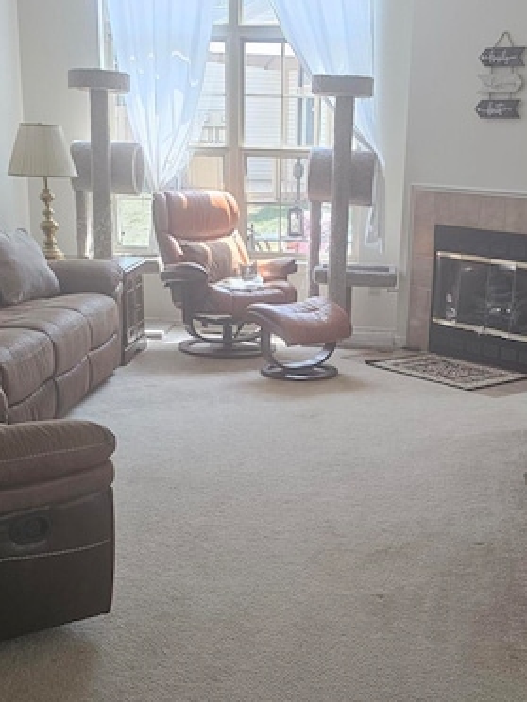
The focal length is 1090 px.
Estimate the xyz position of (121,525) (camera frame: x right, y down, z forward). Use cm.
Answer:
(-51, 63, 393)

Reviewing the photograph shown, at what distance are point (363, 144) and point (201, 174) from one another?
1175 mm

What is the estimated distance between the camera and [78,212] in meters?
7.42

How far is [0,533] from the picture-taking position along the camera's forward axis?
2.77 m

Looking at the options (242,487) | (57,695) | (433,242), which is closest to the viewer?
(57,695)

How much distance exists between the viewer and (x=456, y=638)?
9.96 ft

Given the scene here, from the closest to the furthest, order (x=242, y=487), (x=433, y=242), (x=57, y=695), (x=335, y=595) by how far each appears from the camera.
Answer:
(x=57, y=695) → (x=335, y=595) → (x=242, y=487) → (x=433, y=242)

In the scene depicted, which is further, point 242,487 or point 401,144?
point 401,144

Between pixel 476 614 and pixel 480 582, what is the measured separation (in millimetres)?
258

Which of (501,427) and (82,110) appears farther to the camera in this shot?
(82,110)

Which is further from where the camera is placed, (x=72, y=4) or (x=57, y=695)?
(x=72, y=4)

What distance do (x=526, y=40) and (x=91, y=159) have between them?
2.74 m

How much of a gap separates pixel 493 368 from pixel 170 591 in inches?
156

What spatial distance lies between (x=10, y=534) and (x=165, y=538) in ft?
3.53

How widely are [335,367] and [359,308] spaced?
92 cm

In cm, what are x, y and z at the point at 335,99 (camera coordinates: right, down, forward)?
(46, -156, 712)

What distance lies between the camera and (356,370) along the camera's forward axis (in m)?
6.71

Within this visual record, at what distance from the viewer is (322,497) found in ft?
14.0

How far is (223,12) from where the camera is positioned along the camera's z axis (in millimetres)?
7732

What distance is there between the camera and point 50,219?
693cm

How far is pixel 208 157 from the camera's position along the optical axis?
25.9 ft

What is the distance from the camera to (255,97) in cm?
782

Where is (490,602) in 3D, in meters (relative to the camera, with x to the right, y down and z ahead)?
(0.70, 0.78, 3.29)
